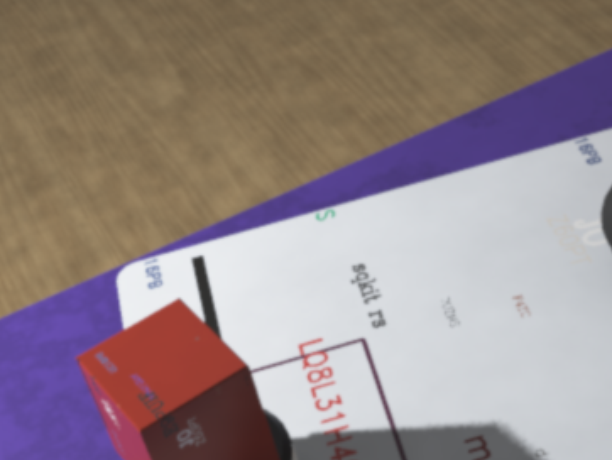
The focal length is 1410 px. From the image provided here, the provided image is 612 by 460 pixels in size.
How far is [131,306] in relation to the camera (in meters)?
0.86

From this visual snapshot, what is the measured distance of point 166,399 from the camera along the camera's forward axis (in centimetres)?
64.0

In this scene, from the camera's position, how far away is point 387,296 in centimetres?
81.9

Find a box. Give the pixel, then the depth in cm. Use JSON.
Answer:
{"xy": [180, 410], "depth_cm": 63.6}

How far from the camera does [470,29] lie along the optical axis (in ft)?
8.11

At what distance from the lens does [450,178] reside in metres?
0.89

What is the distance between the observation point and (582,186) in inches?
33.86
